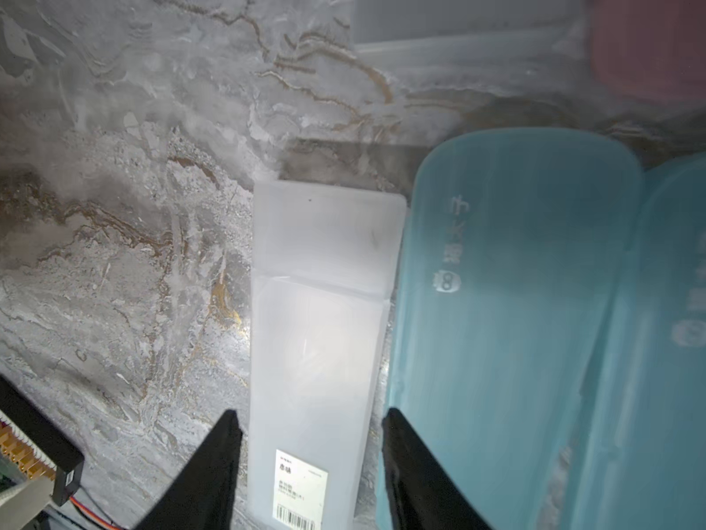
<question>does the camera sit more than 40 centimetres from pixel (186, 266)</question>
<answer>No.</answer>
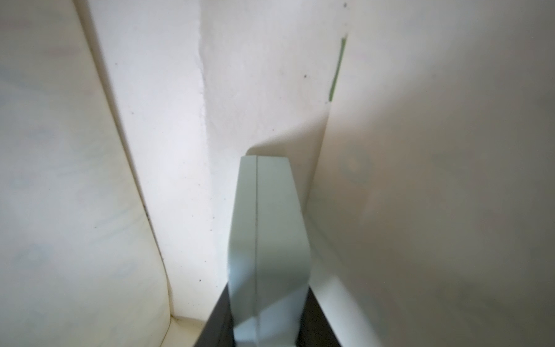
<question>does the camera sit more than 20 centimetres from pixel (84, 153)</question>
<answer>No.</answer>
